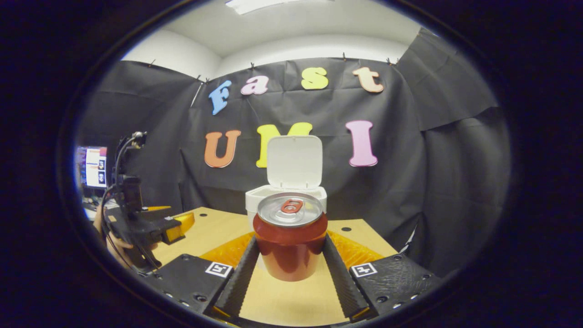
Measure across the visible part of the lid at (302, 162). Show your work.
Real size ≈ 19.5 cm
Endpoints: (267, 162), (322, 162)
Apparent size = 322 - 267 = 55 px
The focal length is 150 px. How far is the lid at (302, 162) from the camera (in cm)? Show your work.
Distance = focal length * real size / apparent size = 150 * 19.5 / 55 = 53.2 cm
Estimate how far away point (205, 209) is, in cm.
89.4
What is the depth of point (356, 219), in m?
0.792
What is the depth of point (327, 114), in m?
0.824
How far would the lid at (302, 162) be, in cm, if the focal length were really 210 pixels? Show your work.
Distance = focal length * real size / apparent size = 210 * 19.5 / 55 = 74.5 cm
